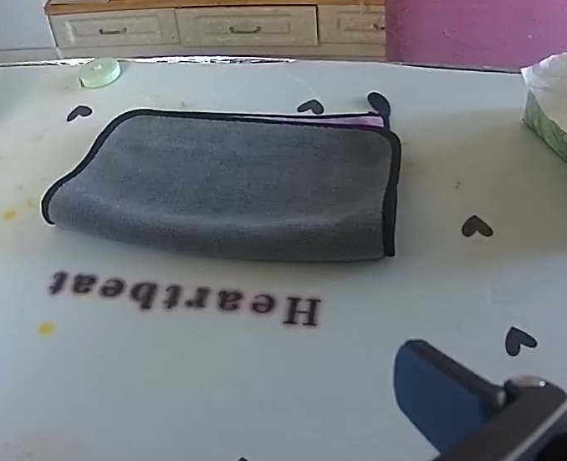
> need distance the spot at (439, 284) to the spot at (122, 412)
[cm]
25.0 cm
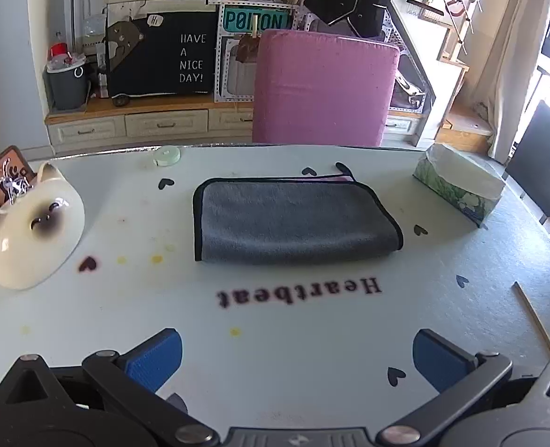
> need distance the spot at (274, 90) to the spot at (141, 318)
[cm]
144.3 cm
